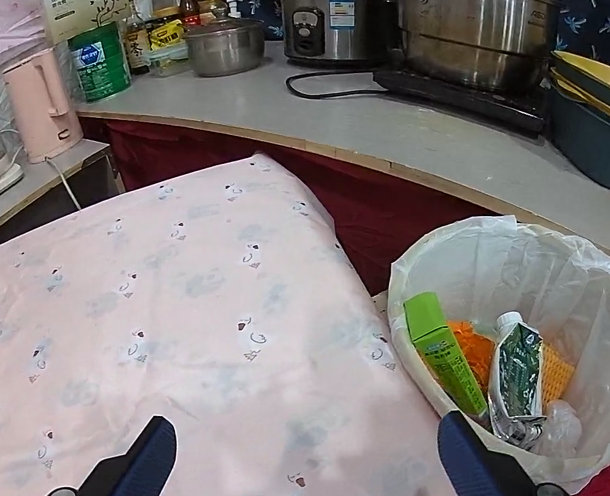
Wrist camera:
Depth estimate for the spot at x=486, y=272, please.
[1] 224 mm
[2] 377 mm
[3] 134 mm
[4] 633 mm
2

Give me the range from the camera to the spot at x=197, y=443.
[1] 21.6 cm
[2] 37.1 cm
1

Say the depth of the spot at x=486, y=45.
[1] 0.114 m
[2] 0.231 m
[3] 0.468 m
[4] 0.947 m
3

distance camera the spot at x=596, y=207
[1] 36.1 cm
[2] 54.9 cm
1

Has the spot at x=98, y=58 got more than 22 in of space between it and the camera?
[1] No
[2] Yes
2

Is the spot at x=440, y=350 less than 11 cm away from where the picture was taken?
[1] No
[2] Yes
1

